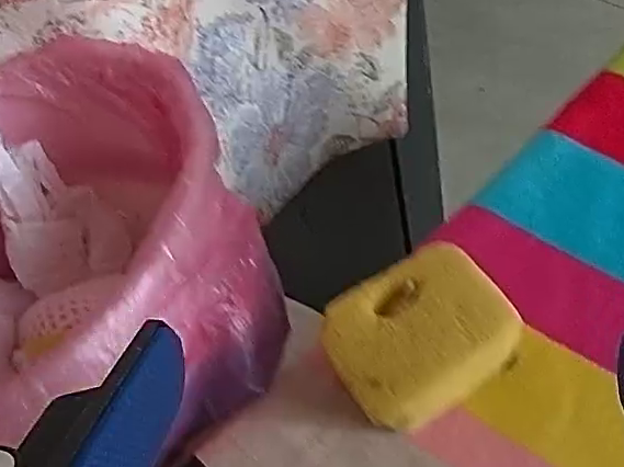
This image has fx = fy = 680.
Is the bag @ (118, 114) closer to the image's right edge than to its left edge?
No
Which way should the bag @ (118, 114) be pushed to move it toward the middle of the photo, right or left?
Right
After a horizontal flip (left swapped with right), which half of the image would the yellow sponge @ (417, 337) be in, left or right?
Left
